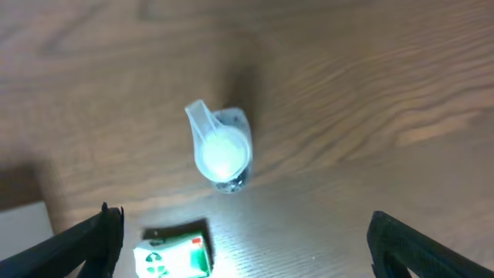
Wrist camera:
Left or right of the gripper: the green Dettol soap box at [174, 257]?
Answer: Left
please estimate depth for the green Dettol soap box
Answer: 30.0cm
